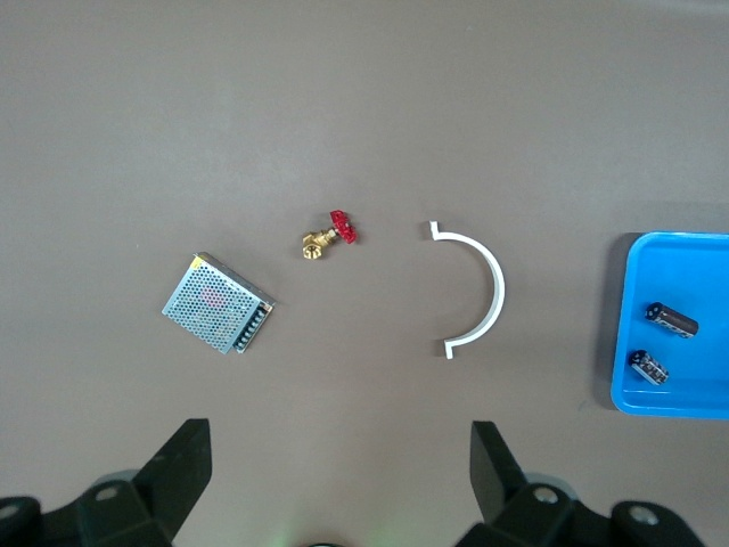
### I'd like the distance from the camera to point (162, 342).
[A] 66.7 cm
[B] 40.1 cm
[A]

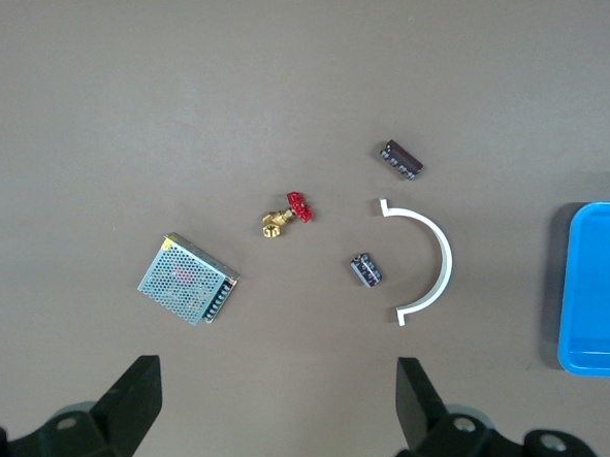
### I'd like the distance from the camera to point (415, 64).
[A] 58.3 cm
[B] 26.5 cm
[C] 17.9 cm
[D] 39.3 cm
[A]

